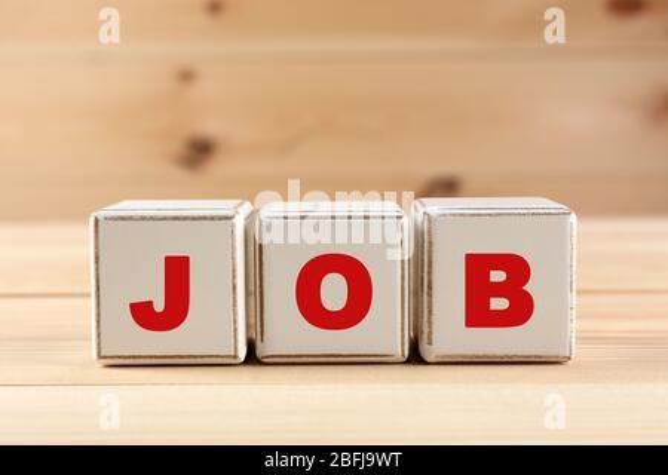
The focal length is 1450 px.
Q1. So how far away from us is the wooden cube seen at 169,282 in this picture, in inches? Answer in JSON.
A1. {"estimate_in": 16.3}

Q2. For the wooden cube seen at 169,282, is its width over 4 inches? Answer in JSON.
A2. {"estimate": false}

